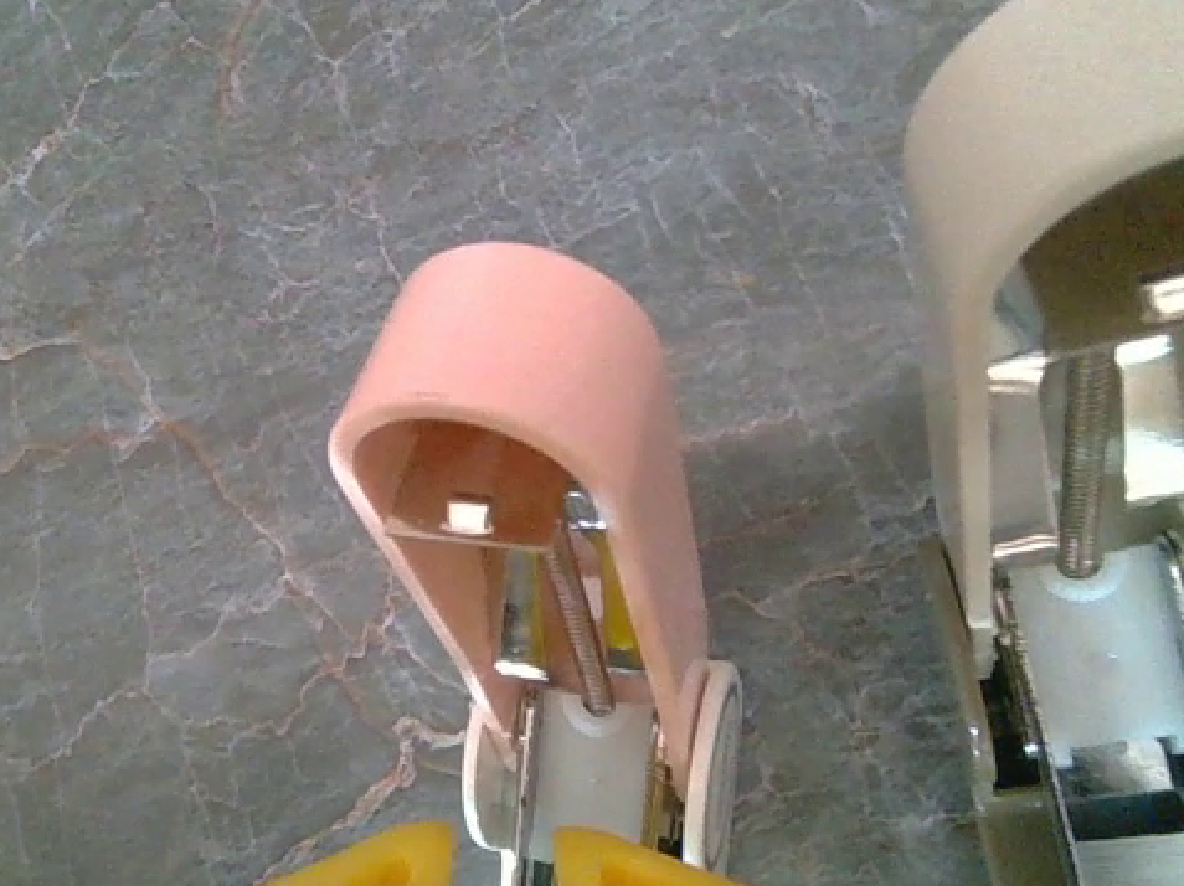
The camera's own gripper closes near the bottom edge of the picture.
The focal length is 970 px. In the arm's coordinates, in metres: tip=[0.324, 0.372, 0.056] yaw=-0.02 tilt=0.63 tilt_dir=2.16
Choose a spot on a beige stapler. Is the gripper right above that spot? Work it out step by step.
Beige stapler: pixel (1100, 147)
Going straight down, the gripper lands at: (567, 833)
Error right in the picture ≈ 0.045 m
Error up in the picture ≈ 0.051 m
Picture right, in the arm's axes = (cos(yaw), sin(yaw)) = (cos(-0.02), sin(-0.02)) = (1.000, -0.020)
Picture up, in the arm's axes = (-sin(yaw), cos(yaw)) = (0.020, 1.000)
Move = error right × picture right + error up × picture up = 0.045 × (1.000, -0.020) + 0.051 × (0.020, 1.000) = (0.046, 0.050) m
New position = tip + move = (0.324, 0.372) + (0.046, 0.050) = (0.370, 0.422) m
Distance to move = √(0.046² + 0.050²) = 0.068 m
Lined up (within 0.02 m)? 0.068 ≥ 0.02, so no
